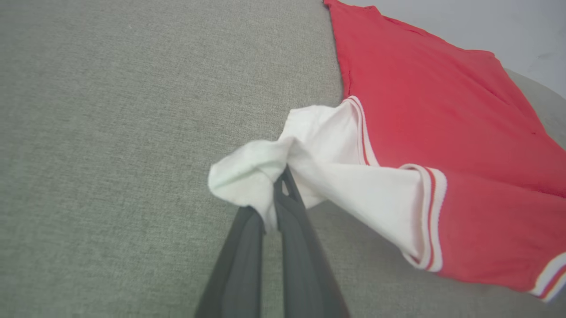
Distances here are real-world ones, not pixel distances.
Measured point to point, the point at <329, 291> and the point at <101, 134> are sixteen centimetres apart.
Comparing the point at <101, 134> and the point at <329, 291>, the smaller distance from the camera belongs to the point at <329, 291>.
The camera sees the point at <395, 270> at a depth of fifteen centimetres.
